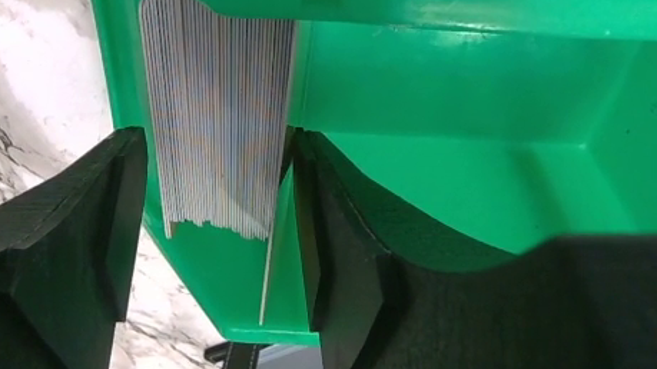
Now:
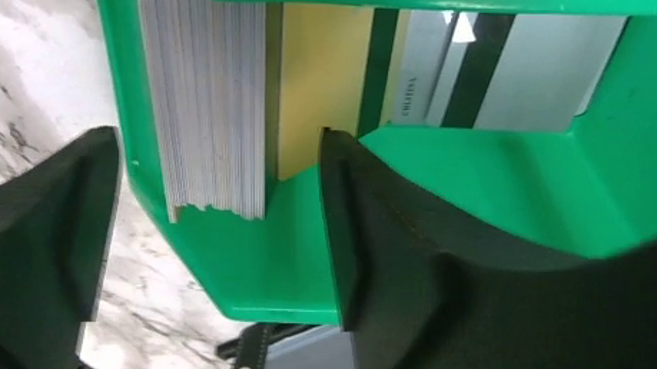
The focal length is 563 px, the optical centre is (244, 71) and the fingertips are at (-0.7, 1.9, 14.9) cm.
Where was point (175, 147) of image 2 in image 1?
[174, 161]
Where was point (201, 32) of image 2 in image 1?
[206, 45]
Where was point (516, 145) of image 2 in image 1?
[526, 156]
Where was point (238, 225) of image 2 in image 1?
[237, 243]
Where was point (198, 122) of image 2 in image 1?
[199, 137]
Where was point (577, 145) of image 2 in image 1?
[590, 156]
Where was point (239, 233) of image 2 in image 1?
[238, 252]
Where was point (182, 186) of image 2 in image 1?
[180, 201]
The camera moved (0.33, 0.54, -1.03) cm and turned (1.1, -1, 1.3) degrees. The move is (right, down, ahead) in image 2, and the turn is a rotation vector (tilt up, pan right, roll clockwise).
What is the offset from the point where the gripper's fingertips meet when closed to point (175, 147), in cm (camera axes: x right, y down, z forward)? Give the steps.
Same point in image 1: (174, 161)
Lens distortion: small
Corrected for the turn = (174, 161) rotated by (-1.1, 1, -1.3) degrees = (186, 173)
Shift in y = 173 - 147 = 26 px
Pixels from centre = 173 - 71 = 102 px
Depth = (focal length * move down - pixels from centre * move ahead) / shift = (563 * 0.54 - 102 * (-1.03)) / 26 = (304.02 - (-105.06)) / 26 = 409.08 / 26 = 15.7 cm
Right of the camera = (x - centre x) * depth / focal length = (175 - 244) * 15.7 / 563 = -1.9 cm
Down from the camera = (y - centre y) * depth / focal length = (147 - 71) * 15.7 / 563 = 2.1 cm
Offset = (right, down, depth) - fingertips = (-1.9, 2.1, 15.7) - (-0.7, 1.9, 14.9) = (-1.2, 0.2, 0.8) cm
Is that point where the fingertips would close? yes
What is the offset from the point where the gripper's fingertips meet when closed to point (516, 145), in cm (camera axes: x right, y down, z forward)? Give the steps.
Same point in image 1: (526, 156)
Lens distortion: small, but the shift is too small to rely on once the turn is undone
Estimated depth ~ 20.5 cm
Right of the camera = (x - centre x) * depth / focal length = (516 - 244) * 20.5 / 563 = 9.9 cm
Down from the camera = (y - centre y) * depth / focal length = (145 - 71) * 20.5 / 563 = 2.7 cm
Offset = (right, down, depth) - fingertips = (9.9, 2.7, 20.5) - (-0.7, 1.9, 14.9) = (10.6, 0.8, 5.6) cm
Is that point where the fingertips would close? no
